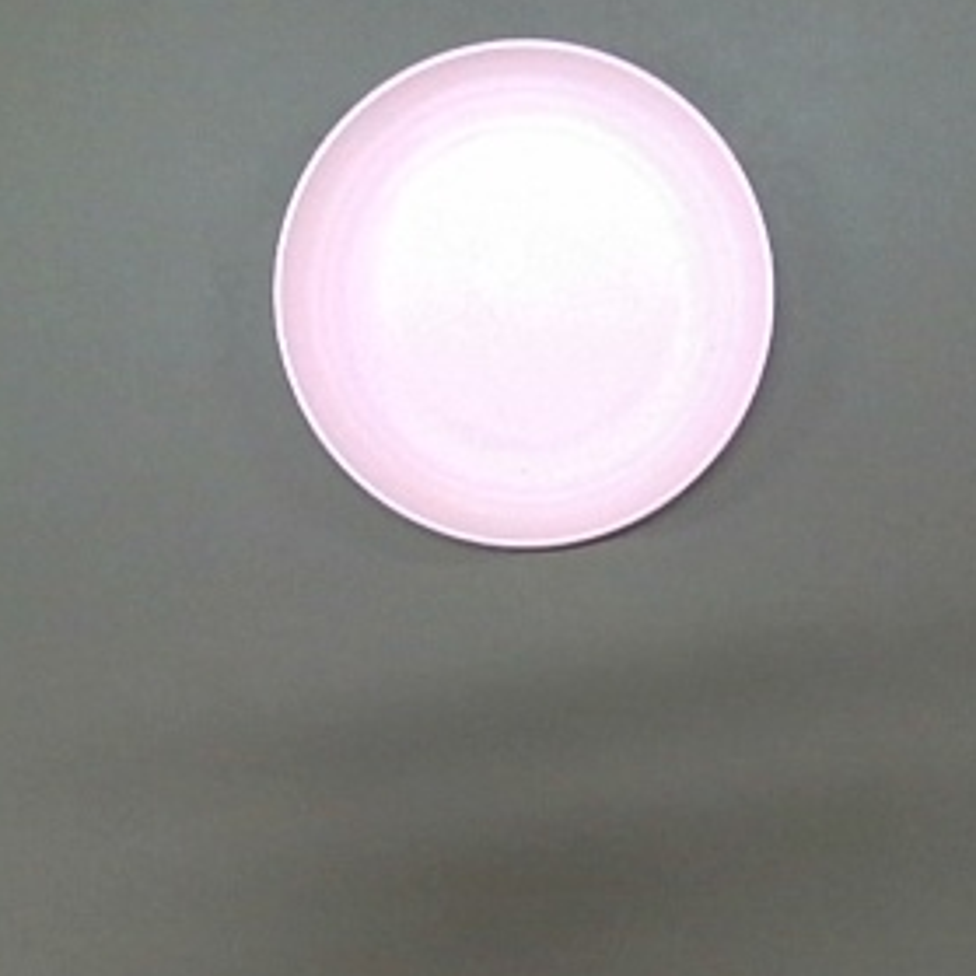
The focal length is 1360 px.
The pink plate is approximately 198 mm in width.
